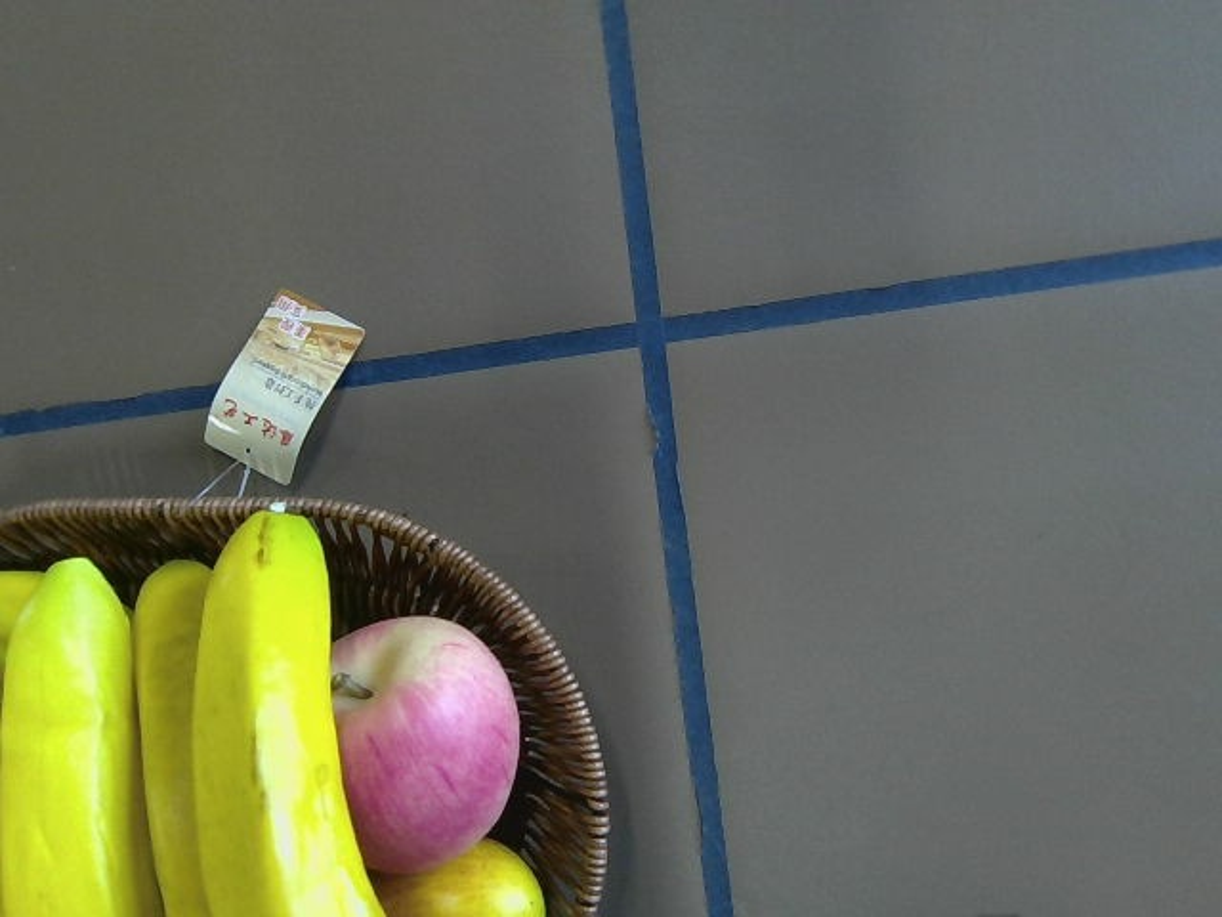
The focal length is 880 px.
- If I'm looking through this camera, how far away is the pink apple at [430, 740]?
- approx. 27.5 centimeters
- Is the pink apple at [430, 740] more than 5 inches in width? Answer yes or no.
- no
